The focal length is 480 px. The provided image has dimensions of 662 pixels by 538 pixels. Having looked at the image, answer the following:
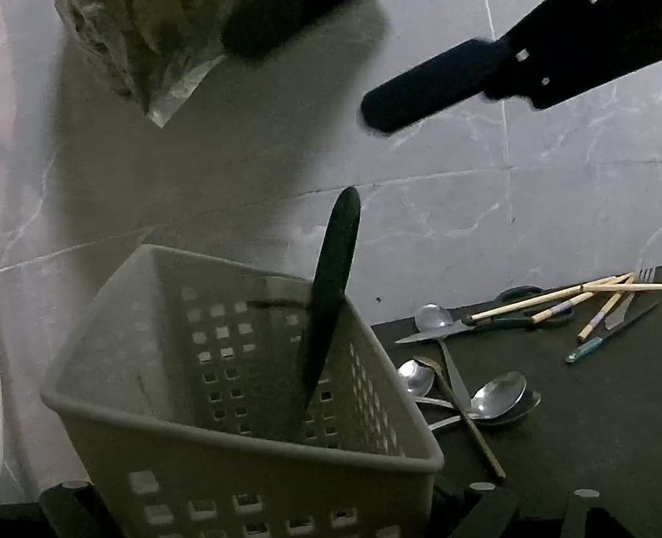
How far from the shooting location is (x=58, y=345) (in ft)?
1.362

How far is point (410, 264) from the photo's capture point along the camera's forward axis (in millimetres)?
468

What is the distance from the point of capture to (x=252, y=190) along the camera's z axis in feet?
1.365

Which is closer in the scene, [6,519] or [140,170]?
[6,519]

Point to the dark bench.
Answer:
(661,420)

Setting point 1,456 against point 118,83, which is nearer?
point 118,83

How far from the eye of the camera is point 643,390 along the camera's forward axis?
31.3 centimetres

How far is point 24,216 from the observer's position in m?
0.373

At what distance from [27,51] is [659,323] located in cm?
64.7

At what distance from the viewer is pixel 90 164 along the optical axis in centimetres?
37.6

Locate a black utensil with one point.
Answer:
(332,296)

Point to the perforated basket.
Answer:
(248, 438)

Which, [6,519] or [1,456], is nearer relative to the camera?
[6,519]

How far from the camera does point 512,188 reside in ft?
1.533

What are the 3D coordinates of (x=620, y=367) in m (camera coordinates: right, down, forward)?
(0.247, 0.072, 0.348)

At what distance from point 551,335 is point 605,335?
55mm

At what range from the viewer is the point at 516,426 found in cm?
29.8

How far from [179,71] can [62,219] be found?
0.201 metres

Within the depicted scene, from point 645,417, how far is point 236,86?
0.412m

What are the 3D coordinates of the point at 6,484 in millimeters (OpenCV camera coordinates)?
(-374, 238, 421)
